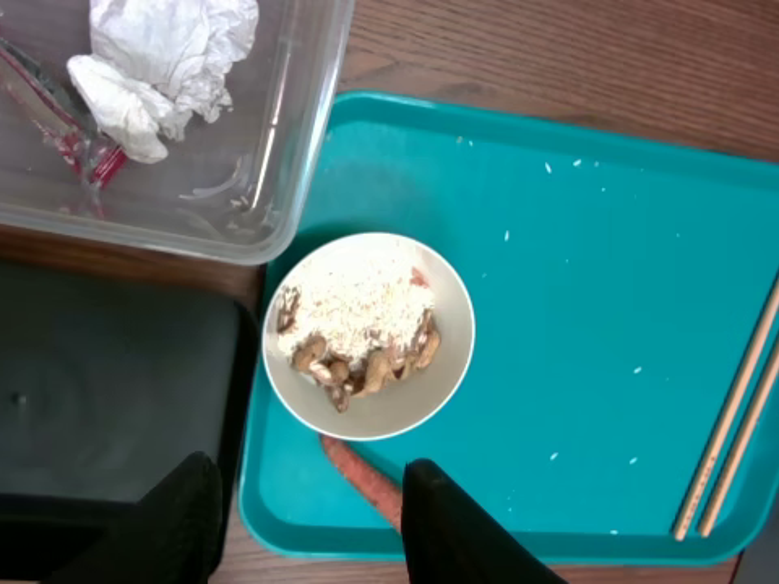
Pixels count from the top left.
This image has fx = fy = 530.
Assess: is the bowl seen at 388,412 too wide for a finger spread of 20 cm? Return JSON. -> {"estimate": false}
For a robot that picked up the bowl seen at 388,412, which way would it carry it to reach the teal serving tray seen at 612,236, left or right in the frame? Return JSON. -> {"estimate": "right"}
Horizontal direction for moving the teal serving tray seen at 612,236 to the white tissue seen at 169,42? (left/right)
Return JSON. -> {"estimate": "left"}
